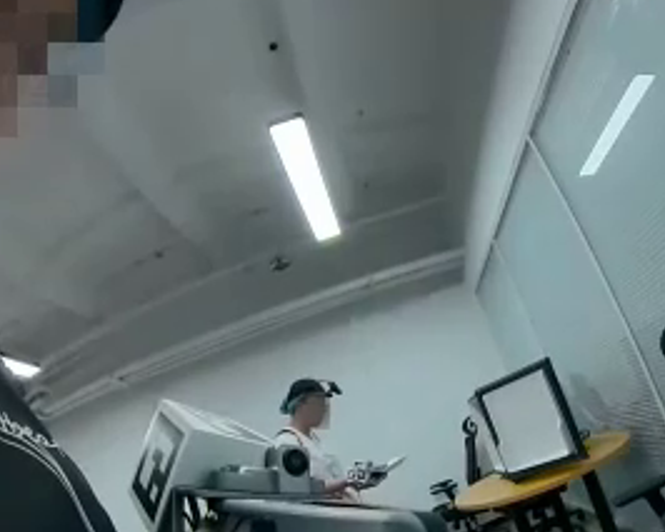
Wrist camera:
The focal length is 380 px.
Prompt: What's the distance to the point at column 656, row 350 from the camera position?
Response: Close to 1152 millimetres.

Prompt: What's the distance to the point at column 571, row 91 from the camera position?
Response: Close to 1479 millimetres.

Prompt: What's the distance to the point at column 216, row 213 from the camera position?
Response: Close to 4181 millimetres.

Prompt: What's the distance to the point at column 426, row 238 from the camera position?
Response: Close to 4487 millimetres.

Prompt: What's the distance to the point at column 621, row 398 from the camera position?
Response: Close to 1465 millimetres.

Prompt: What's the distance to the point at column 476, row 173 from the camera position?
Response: Close to 2918 millimetres.

